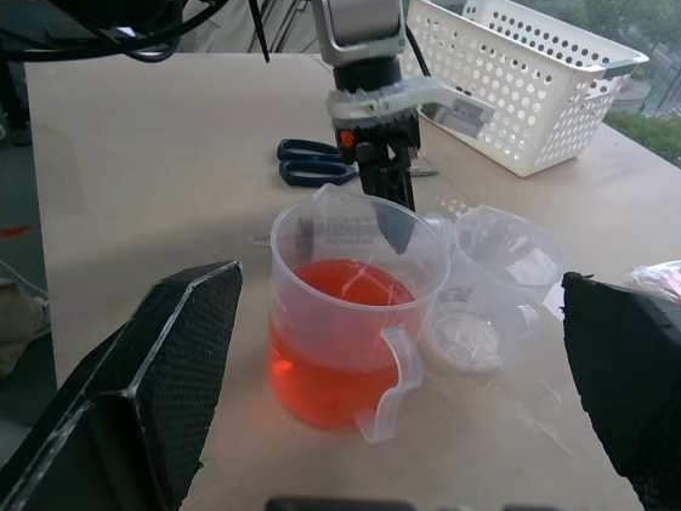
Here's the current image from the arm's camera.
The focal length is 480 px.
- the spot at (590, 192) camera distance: 535 mm
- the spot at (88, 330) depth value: 290 mm
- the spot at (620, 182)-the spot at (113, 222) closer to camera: the spot at (113, 222)
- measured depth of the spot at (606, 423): 81 mm
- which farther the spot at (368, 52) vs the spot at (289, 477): the spot at (368, 52)
